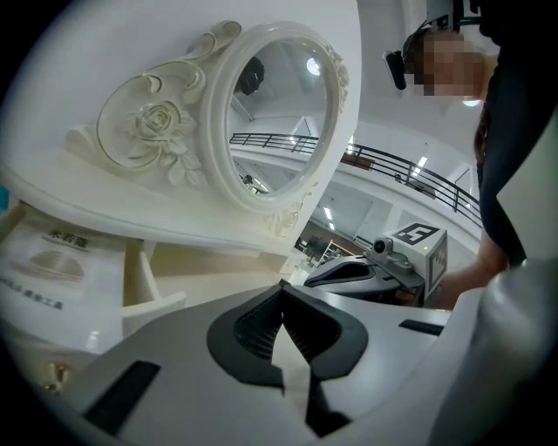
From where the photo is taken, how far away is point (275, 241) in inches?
22.00

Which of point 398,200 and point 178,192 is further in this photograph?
point 398,200

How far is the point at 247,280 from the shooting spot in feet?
0.970

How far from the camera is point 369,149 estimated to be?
2.932 m

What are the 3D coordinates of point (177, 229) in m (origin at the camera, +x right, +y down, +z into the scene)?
(-0.111, 0.008, 0.121)

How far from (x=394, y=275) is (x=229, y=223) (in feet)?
1.121

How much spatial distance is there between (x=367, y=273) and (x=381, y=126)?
4961 mm

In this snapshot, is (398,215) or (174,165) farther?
(398,215)

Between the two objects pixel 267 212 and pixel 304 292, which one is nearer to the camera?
pixel 304 292

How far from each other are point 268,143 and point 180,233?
5.889m

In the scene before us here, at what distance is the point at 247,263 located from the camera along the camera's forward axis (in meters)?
0.385

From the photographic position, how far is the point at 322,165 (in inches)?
22.34

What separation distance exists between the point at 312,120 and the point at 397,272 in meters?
5.227

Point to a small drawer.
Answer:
(140,281)

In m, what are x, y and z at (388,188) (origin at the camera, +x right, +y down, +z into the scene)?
(2.300, -0.715, 2.314)

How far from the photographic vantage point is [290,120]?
4.330 m

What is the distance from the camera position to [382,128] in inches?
113.07

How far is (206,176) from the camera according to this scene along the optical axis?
226mm
